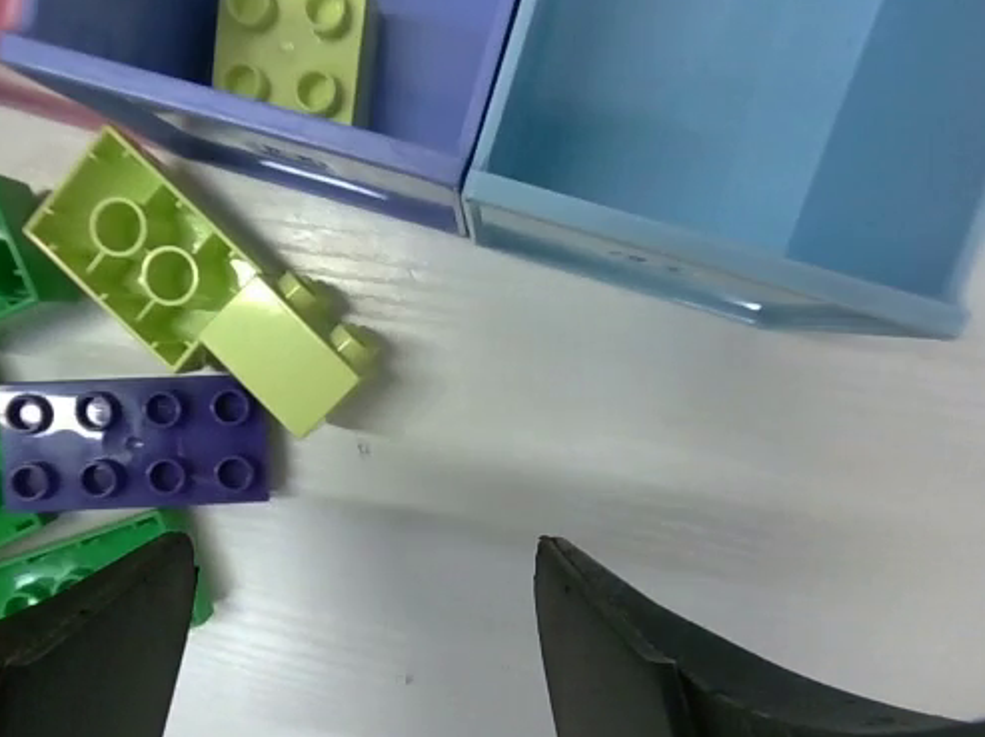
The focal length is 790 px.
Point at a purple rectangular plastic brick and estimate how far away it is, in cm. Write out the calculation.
Pixel: (134, 446)
Opposite edges: (0, 449), (267, 438)
Size in the image = sqrt((267 - 0)**2 + (449 - 438)**2) = 267 px
Physical size ~ 6.3 cm
Distance from the camera = focal length * physical size / size in the image = 790 * 6.3 / 267 = 18.6 cm
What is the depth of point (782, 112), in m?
0.173
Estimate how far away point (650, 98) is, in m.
0.176
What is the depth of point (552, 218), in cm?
11.3
